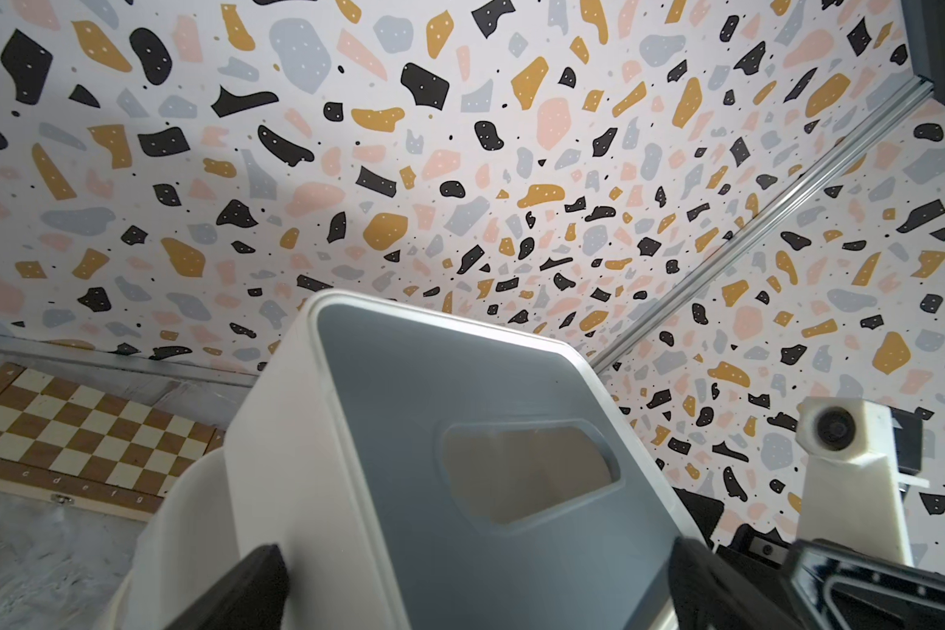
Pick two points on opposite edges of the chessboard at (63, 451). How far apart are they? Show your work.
True size ≈ 13.0 cm
Endpoints: (53, 501), (78, 384)
Size in pixels = √((78 − 53)² + (501 − 384)²) = 120 px
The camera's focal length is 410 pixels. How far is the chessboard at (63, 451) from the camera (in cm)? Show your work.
Depth = focal length × true size / size in pixels = 410 × 13.0 / 120 = 44.4 cm
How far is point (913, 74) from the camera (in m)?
0.649
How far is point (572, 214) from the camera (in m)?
0.661
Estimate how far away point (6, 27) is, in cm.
33.2
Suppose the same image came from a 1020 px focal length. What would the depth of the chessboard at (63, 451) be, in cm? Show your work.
Depth = focal length × true size / size in pixels = 1020 × 13.0 / 120 = 110.5 cm
